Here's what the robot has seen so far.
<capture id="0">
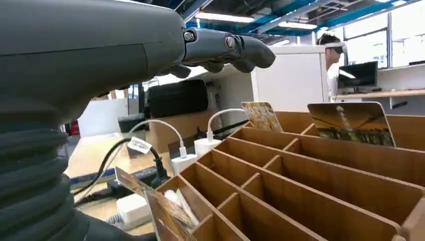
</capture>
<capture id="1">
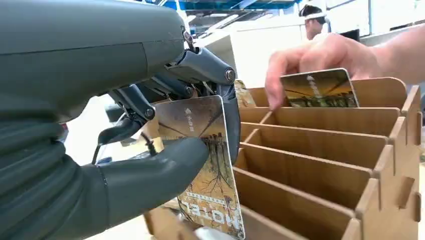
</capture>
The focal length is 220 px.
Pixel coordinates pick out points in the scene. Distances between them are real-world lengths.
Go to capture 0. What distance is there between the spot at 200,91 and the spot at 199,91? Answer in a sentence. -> The real-world distance between the spot at 200,91 and the spot at 199,91 is approximately 0.003 m.
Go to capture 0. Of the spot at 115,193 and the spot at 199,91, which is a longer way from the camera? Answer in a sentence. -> Between the spot at 199,91 and the spot at 115,193, the one that lies farther from the camera is the spot at 199,91.
